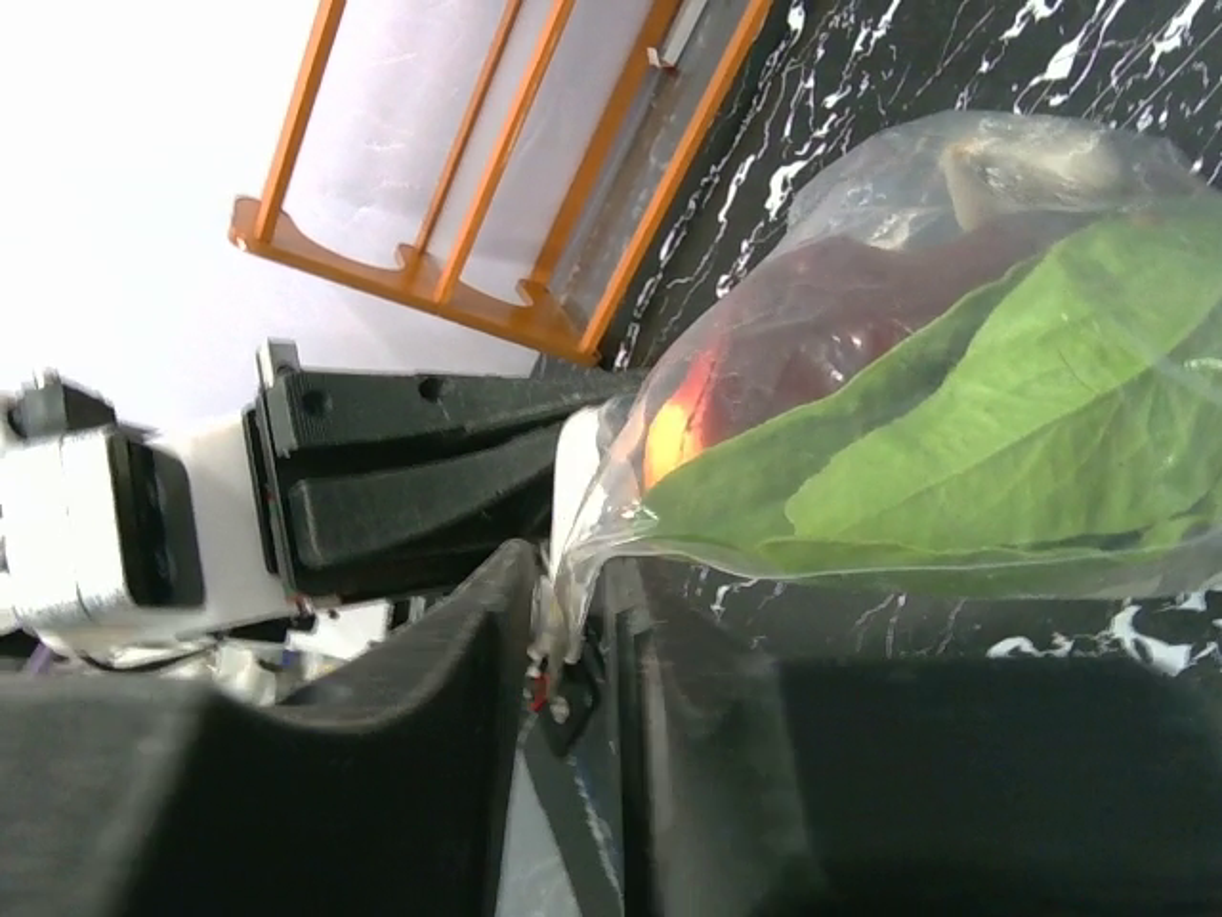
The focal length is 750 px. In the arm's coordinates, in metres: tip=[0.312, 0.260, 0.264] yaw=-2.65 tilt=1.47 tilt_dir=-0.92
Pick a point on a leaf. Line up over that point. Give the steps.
Leaf: at (1062, 430)
Spot straight below the gripper: (1142, 688)
Gap right in the image ≈ 0.066 m, ignoring height (the point only appears left of the landing spot because of the viewpoint)
Gap up in the image ≈ 0.018 m
Image right, in the arm's axes = (cos(yaw), sin(yaw)) = (cos(-2.65), sin(-2.65)) = (-0.882, -0.472)
Image up, in the arm's axes = (-sin(yaw), cos(yaw)) = (0.472, -0.882)
Move = gap right × image right + gap up × image up = 0.066 × (-0.882, -0.472) + 0.018 × (0.472, -0.882) = (-0.050, -0.047) m
New position = tip + move = (0.312, 0.260) + (-0.050, -0.047) = (0.262, 0.213) m
Distance to move = √((-0.050)² + (-0.047)²) = 0.069 m
Lined up before moving (within 0.02 m)? 0.069 ≥ 0.02, so no
